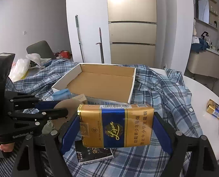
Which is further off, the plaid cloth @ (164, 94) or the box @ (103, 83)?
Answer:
box
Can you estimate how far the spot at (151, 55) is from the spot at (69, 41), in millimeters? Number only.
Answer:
3265
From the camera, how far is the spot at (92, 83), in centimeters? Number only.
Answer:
35.6
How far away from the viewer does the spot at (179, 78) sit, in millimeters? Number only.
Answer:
310
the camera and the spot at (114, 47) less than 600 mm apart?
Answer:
no
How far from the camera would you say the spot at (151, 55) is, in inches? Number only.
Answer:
39.3
